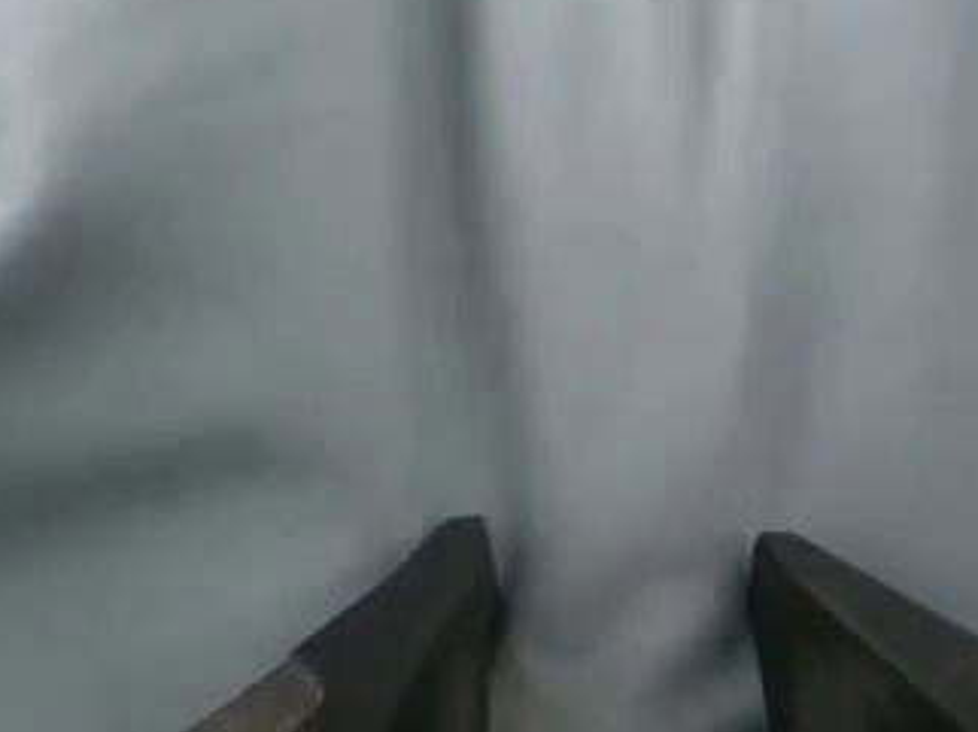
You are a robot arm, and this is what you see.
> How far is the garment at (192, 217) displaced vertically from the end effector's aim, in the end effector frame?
The tool-frame vertical offset from the gripper line to the garment comes out to 0.038 meters up.
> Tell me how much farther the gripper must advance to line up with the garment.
Ignoring sideways offset, the garment is ahead of the fingertips along the gripper's axis by 0.019 meters.
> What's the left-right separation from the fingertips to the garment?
To line the gripper up with the garment, it needs to move 0.049 meters to the left.
